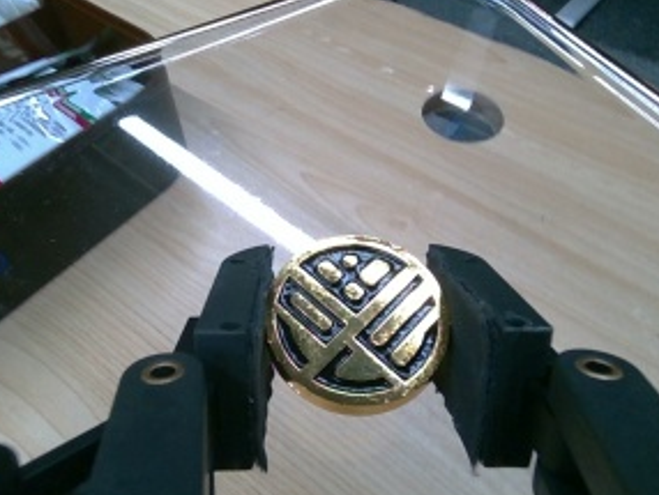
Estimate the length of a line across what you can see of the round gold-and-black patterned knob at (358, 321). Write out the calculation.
Actual size ≈ 3.1 cm
Endpoints: (358, 238), (358, 410)
Size in the image = 410 − 238 = 172 px
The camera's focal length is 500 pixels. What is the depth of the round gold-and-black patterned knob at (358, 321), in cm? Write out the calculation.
Distance = focal length × actual size ÷ size in the image = 500 × 3.1 ÷ 172 = 9.0 cm
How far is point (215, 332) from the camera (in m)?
0.07
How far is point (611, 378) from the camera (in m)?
0.06
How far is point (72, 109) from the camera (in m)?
0.24
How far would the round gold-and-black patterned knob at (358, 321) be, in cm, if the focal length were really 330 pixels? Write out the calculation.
Distance = focal length × actual size ÷ size in the image = 330 × 3.1 ÷ 172 = 5.9 cm
